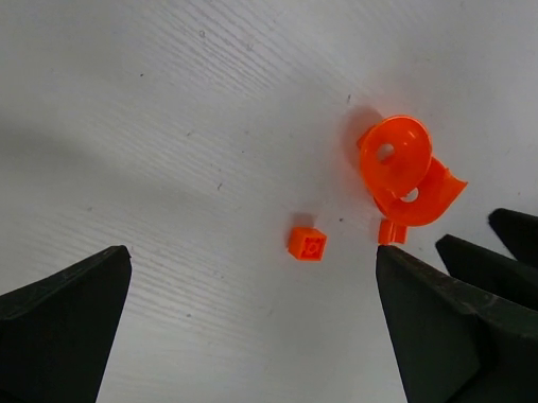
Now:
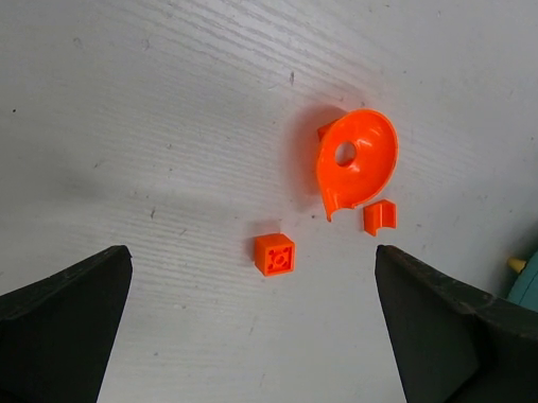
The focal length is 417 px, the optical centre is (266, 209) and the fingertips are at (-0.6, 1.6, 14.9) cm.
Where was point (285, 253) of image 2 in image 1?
[317, 244]
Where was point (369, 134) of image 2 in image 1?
[407, 139]
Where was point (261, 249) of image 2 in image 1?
[297, 236]
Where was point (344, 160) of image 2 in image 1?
[385, 160]
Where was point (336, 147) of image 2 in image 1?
[377, 148]
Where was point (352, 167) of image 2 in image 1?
[393, 166]
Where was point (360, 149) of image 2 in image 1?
[396, 152]
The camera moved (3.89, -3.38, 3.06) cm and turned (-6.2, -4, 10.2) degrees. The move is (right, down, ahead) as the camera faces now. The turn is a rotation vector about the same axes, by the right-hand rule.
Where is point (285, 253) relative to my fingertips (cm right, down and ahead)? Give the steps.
Same point in image 1: (317, 244)
Lens distortion: small
With the camera's turn undone = (317, 244) rotated by (6.2, 4, -10.2) degrees = (348, 187)
Shift in y = 187 - 253 = -66 px
Pixels from centre = 187 - 209 = -22 px
Depth = (focal length * move down - pixels from centre * move ahead) / shift = (417 * (-3.38) - (-22) * 3.06) / (-66) = (-1409.46 - (-67.32)) / (-66) = -1342.14 / (-66) = 20.3 cm
Right of the camera = (x - centre x) * depth / focal length = (285 - 266) * 20.3 / 417 = 0.9 cm
Down from the camera = (y - centre y) * depth / focal length = (253 - 209) * 20.3 / 417 = 2.1 cm
From the fingertips = (right, down, depth) - fingertips = (0.9, 2.1, 20.3) - (-0.6, 1.6, 14.9) = (1.5, 0.5, 5.4) cm
If I closed now, would that point be between the fingertips? no
